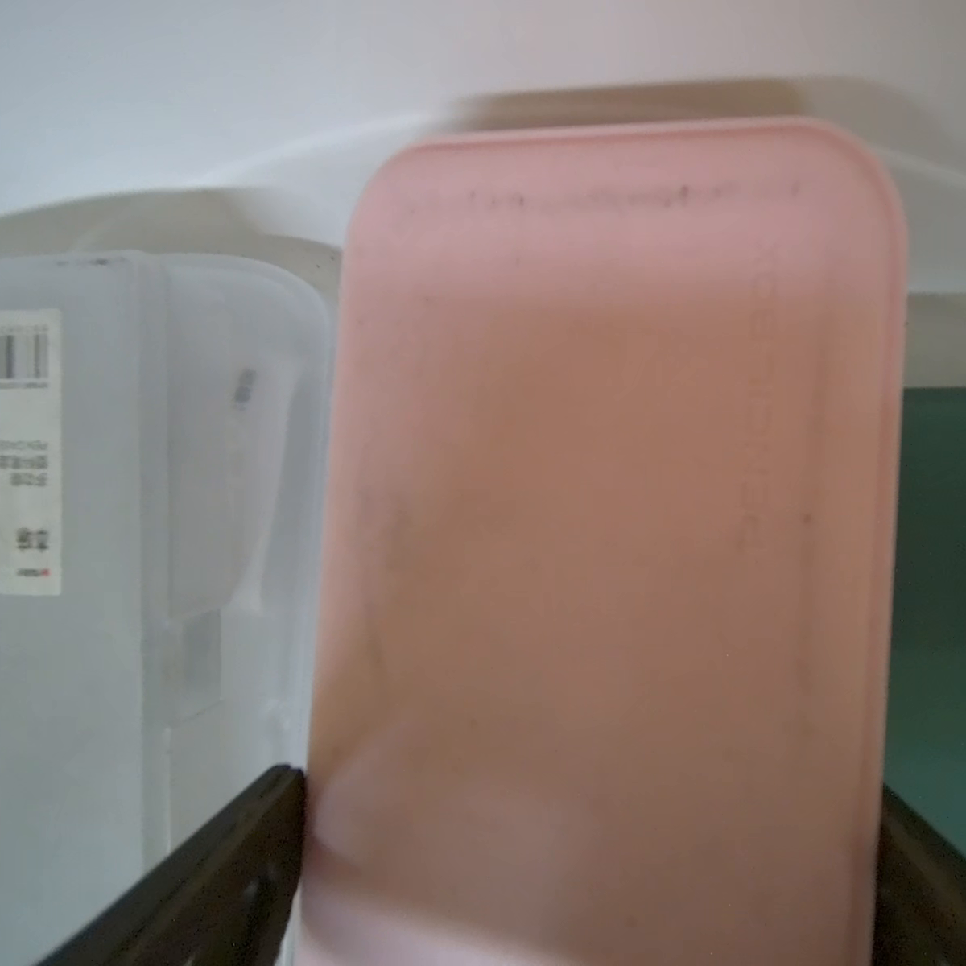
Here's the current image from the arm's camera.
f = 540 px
sideways move to the pink case near x=598, y=726	right by 0.6 cm
lens-to-pink case near x=598, y=726 distance	8.4 cm
the pink case near x=598, y=726 up/down from approach axis (gripper frame)	up by 1.9 cm
